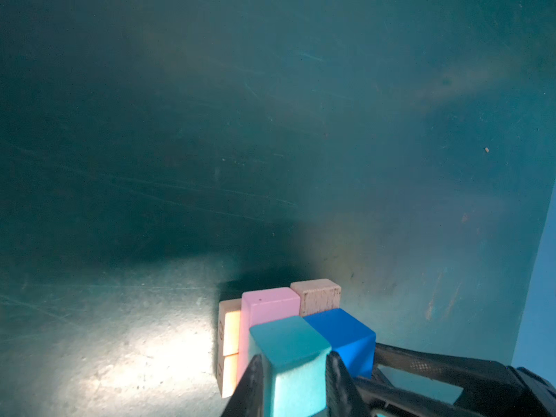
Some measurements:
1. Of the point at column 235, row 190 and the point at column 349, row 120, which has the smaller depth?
point at column 235, row 190
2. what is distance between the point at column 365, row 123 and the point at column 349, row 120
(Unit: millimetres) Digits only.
17
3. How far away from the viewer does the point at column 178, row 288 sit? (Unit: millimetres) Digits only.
126
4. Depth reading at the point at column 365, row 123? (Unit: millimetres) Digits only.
173
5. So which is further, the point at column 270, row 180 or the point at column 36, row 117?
point at column 270, row 180
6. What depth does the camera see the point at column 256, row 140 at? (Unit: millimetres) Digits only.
138
